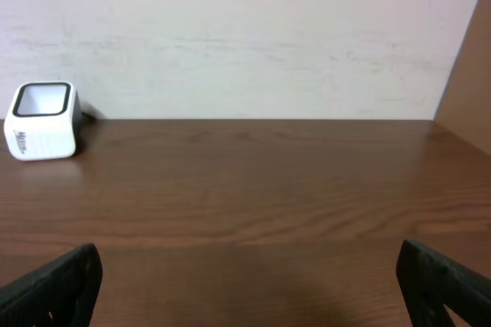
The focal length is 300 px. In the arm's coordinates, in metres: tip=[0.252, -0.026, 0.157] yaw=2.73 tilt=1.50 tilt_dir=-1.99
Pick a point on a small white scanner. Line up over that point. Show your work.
Small white scanner: at (43, 117)
Spot straight below the gripper: below the image
Gap right in the image ≈ -0.288 m
Gap up in the image ≈ 0.333 m
Image right, in the arm's axes = (cos(yaw), sin(yaw)) = (cos(2.73), sin(2.73)) = (-0.916, 0.400)
Image up, in the arm's axes = (-sin(yaw), cos(yaw)) = (-0.400, -0.916)
Move = gap right × image right + gap up × image up = -0.288 × (-0.916, 0.400) + 0.333 × (-0.400, -0.916) = (0.131, -0.420) m
New position = tip + move = (0.252, -0.026) + (0.131, -0.420) = (0.383, -0.446) m
Distance to move = √(0.131² + (-0.420)²) = 0.440 m
Lined up to begin with (within 0.02 m)? 0.440 ≥ 0.02, so no
